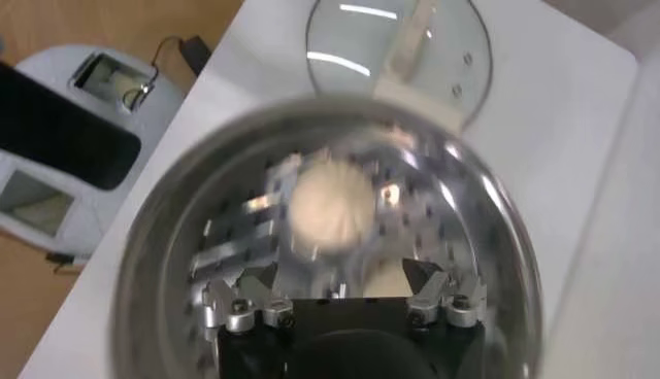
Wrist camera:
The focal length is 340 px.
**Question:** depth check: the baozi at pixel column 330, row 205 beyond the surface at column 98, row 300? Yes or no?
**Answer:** No

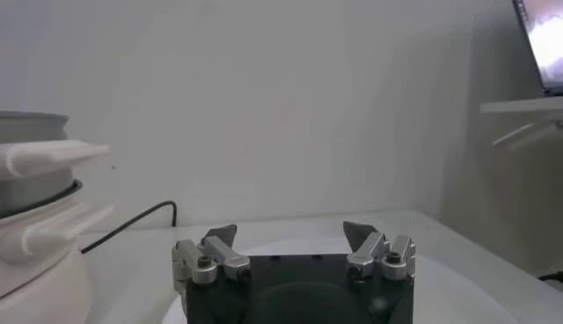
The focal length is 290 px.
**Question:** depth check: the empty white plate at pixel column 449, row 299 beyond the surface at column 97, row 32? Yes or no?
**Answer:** No

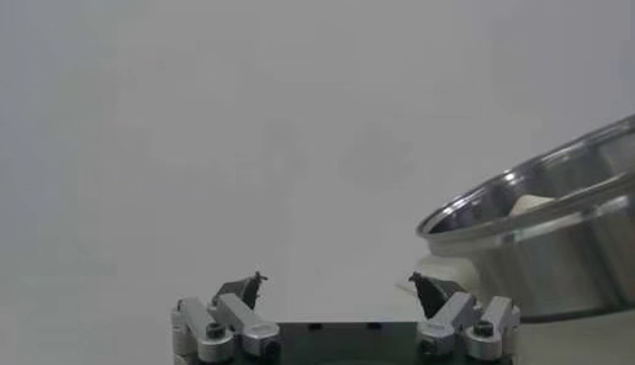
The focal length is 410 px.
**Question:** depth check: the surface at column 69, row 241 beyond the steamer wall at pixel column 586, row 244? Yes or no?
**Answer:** Yes

